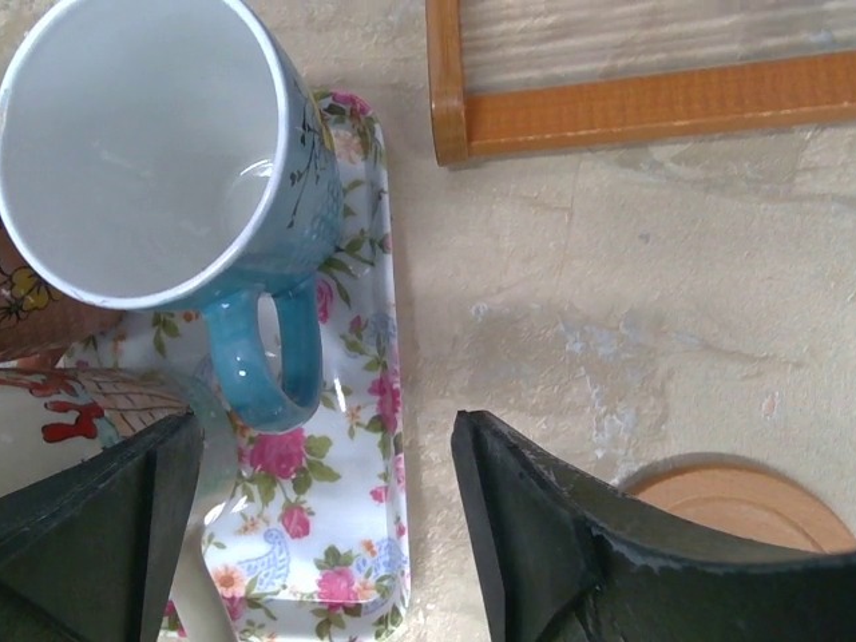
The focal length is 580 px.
[request] How much does the wrist need to advance for the fingertips to be even with the woven tan round coaster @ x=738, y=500? Tell me briefly.
[reply] Around 0.006 meters to go.
[request] Is the floral tray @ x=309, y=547 leftward or rightward of the gripper? Tell me briefly.
[reply] From what I can see, left.
[request] Exercise: find the lateral displacement from the fingertips to the light blue cup @ x=163, y=154. Tell me briefly.
[reply] For the light blue cup @ x=163, y=154: 0.058 meters to the left.
[request] What is the projected distance from the fingertips to the light blue cup @ x=163, y=154 along the approach direction? Tell me briefly.
[reply] Something like 0.092 meters.
[request] How far off is the floral tray from whoever took this picture? Tell me briefly.
[reply] Somewhere near 0.234 meters.
